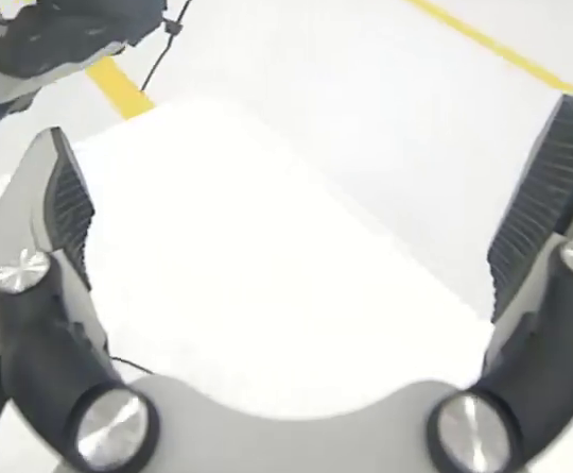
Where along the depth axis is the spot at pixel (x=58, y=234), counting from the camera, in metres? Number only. 0.097
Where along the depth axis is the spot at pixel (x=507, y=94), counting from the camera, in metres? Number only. 1.849
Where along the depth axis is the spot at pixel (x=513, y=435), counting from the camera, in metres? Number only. 0.065
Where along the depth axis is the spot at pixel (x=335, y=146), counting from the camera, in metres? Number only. 1.569
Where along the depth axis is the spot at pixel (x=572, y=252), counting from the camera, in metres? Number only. 0.078
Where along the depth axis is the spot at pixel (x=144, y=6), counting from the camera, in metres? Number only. 0.131
